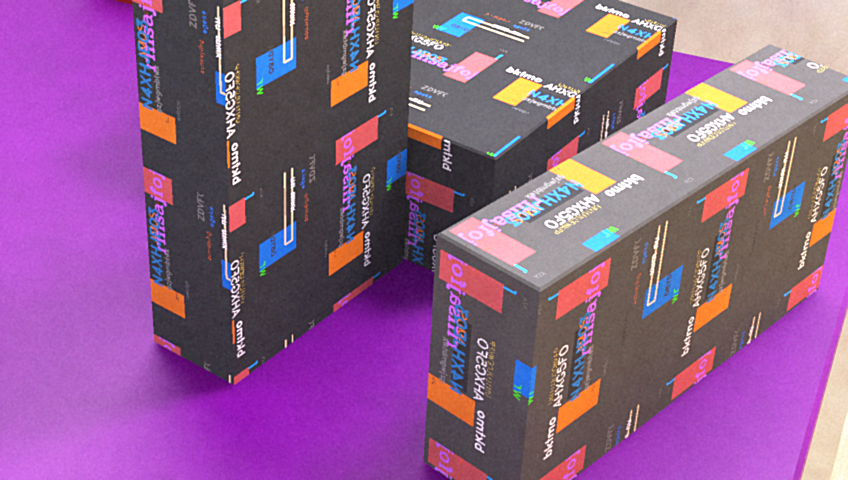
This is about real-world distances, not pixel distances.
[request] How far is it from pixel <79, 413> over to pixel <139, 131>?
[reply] 0.185 m.
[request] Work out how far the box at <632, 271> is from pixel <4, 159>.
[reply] 0.299 m.
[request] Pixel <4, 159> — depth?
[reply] 0.667 m.
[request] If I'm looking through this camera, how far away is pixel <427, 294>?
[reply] 0.602 m.
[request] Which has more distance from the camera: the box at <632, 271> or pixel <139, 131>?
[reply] Pixel <139, 131>.
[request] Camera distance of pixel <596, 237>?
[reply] 0.475 m.
